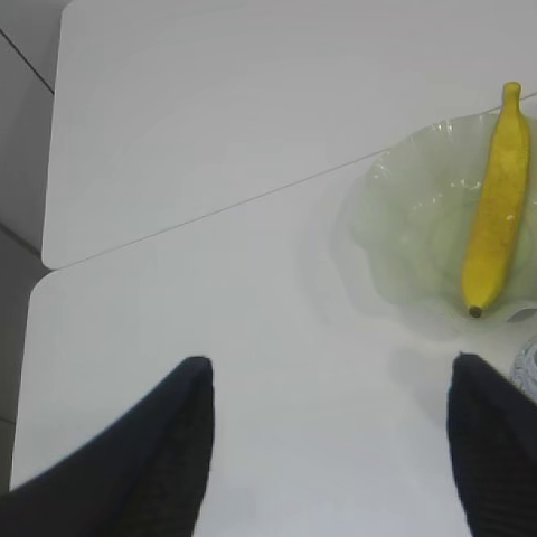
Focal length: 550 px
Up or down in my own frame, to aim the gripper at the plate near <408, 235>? Down
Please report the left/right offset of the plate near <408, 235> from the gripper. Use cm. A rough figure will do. Right by 8cm
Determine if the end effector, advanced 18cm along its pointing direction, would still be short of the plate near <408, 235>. Yes
